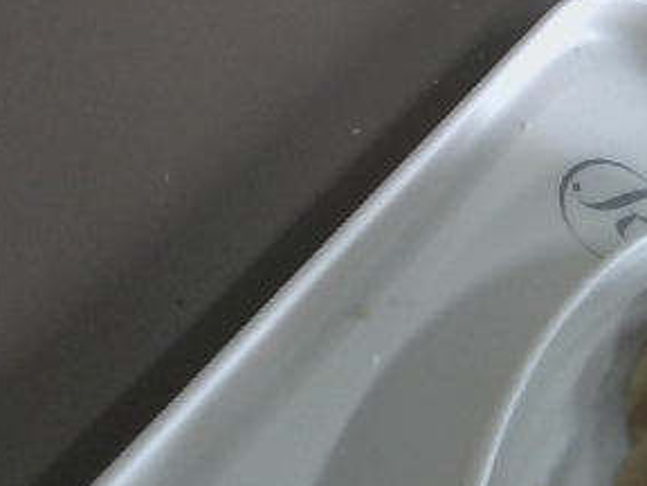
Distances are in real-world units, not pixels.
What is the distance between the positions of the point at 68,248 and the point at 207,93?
0.046 metres

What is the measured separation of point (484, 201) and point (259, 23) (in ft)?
0.216

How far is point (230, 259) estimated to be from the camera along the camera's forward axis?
0.721ft

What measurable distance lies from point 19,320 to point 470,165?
0.344 feet

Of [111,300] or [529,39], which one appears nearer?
[111,300]

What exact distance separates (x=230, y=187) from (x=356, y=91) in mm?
41

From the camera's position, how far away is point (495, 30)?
0.264 m

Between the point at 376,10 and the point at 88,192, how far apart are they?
85 mm

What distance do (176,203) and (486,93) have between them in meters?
0.080

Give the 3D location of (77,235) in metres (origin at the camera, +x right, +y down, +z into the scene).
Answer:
(-0.048, -0.002, 0.210)

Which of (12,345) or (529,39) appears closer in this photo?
(12,345)

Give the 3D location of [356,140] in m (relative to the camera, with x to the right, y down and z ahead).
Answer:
(0.007, -0.024, 0.240)

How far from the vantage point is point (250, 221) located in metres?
0.224

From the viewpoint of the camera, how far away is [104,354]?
8.11 inches

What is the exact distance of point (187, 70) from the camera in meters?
0.228

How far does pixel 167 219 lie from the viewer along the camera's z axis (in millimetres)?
218

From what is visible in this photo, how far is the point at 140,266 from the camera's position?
8.37 inches

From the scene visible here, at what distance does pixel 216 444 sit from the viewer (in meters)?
0.201

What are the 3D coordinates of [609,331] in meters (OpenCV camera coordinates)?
(0.060, 0.018, 0.216)

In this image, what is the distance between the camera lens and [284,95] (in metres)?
0.236
